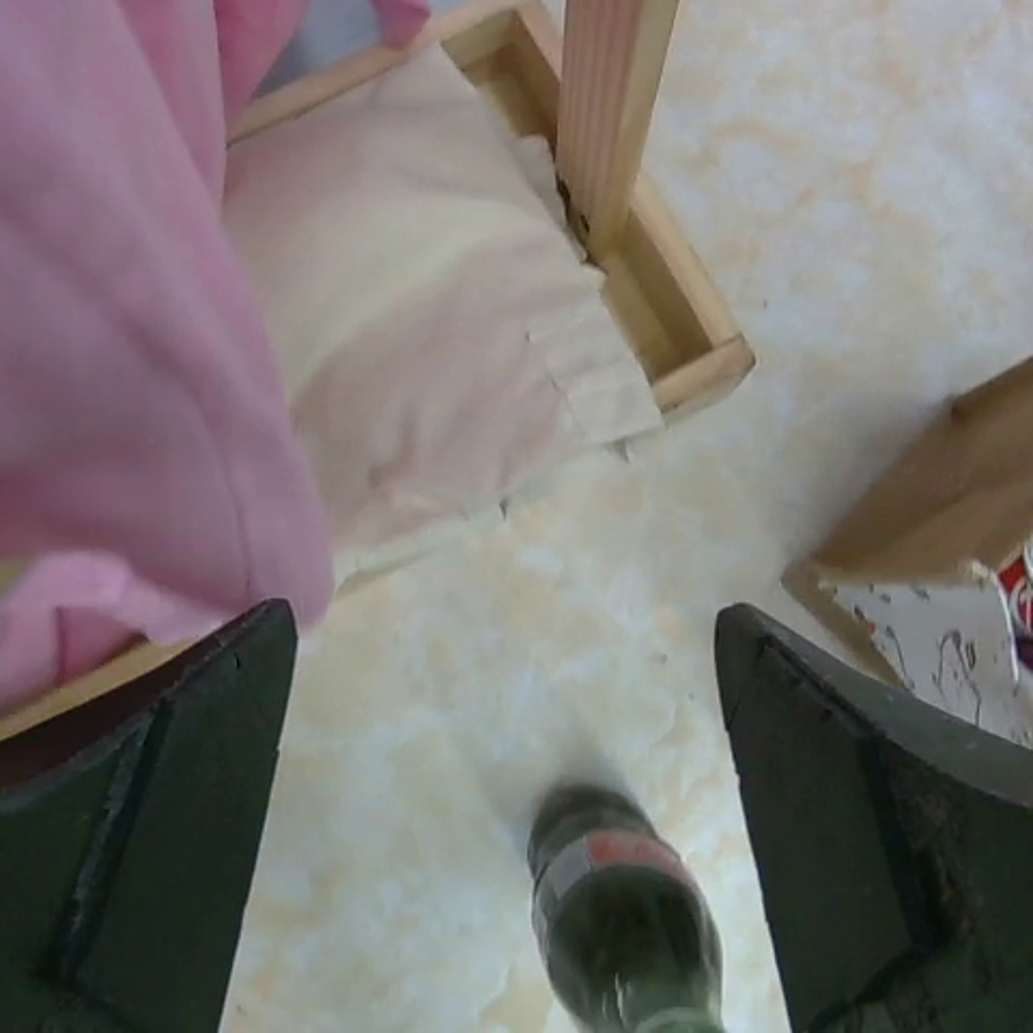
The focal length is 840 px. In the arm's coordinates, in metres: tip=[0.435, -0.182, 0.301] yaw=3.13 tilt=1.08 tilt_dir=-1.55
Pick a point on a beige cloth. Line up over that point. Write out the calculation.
Beige cloth: at (429, 345)
Spot straight below the gripper: (544, 671)
Offset right in the image ≈ -0.048 m
Offset up in the image ≈ 0.137 m
Image right, in the arm's axes = (cos(yaw), sin(yaw)) = (cos(3.13), sin(3.13)) = (-1.000, 0.012)
Image up, in the arm's axes = (-sin(yaw), cos(yaw)) = (-0.012, -1.000)
Move = offset right × image right + offset up × image up = -0.048 × (-1.000, 0.012) + 0.137 × (-0.012, -1.000) = (0.046, -0.138) m
Target = tip + move = (0.435, -0.182) + (0.046, -0.138) = (0.481, -0.320) m
Length of the move = √(0.046² + (-0.138)²) = 0.145 m
Already lined up (within 0.02 m)? 0.145 ≥ 0.02, so no
